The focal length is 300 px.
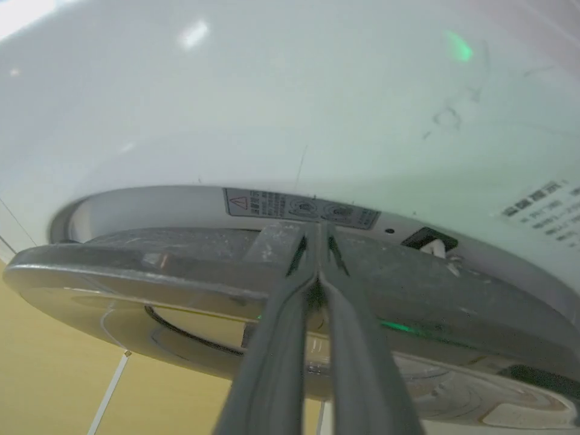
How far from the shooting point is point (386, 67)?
0.072 metres

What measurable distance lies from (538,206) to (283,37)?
0.100 metres

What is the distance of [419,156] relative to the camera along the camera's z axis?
91 mm

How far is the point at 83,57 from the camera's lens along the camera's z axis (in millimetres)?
89

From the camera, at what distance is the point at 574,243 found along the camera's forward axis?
10.7cm

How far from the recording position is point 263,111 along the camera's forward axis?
90mm

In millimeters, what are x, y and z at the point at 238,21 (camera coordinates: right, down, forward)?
(-12, -47, 71)

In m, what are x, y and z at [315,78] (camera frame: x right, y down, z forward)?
(0.007, -0.037, 0.078)

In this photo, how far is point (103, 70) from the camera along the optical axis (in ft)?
0.301

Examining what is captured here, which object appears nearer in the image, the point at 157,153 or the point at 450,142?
the point at 450,142

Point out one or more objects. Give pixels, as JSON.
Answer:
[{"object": "door", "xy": [169, 272]}]

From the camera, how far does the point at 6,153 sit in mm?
142

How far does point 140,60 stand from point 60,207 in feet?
0.427

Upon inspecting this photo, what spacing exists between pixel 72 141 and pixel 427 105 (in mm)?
132

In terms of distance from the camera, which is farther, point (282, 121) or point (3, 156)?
point (3, 156)

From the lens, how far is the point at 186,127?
103 mm

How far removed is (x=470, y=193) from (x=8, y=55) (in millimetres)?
157

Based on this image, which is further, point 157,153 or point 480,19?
point 157,153
